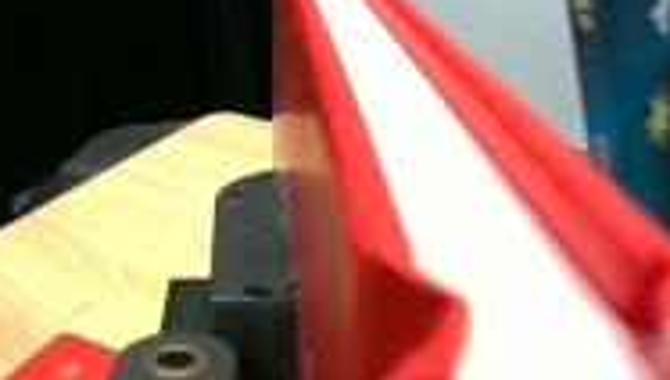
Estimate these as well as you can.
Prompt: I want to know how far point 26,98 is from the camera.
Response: ~165.0 cm

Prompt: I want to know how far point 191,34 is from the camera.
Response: ~176.9 cm

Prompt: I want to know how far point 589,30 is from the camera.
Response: ~20.7 cm

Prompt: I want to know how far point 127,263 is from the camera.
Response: ~54.4 cm

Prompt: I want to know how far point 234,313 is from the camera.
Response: ~9.4 cm

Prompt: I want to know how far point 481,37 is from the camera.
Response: ~173.3 cm

